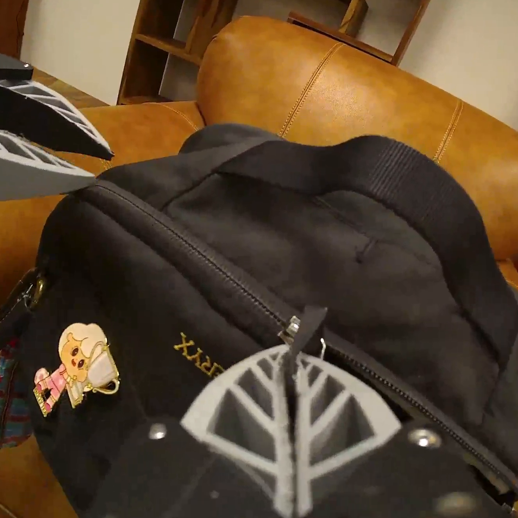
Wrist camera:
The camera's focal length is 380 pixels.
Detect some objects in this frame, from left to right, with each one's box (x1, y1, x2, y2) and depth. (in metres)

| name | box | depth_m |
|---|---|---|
| cartoon character pin | [34, 323, 119, 417] | 0.180 |
| wooden wall shelf | [136, 34, 201, 66] | 1.573 |

